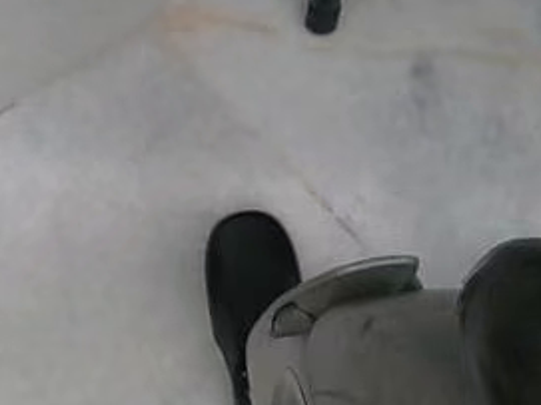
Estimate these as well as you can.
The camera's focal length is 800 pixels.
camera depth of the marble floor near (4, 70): 58.7 centimeters.
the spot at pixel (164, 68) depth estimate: 60.1 centimeters.
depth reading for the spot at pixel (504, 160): 63.3 centimeters.
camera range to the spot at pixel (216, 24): 60.5 centimeters.
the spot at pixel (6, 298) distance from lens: 58.5 centimeters.
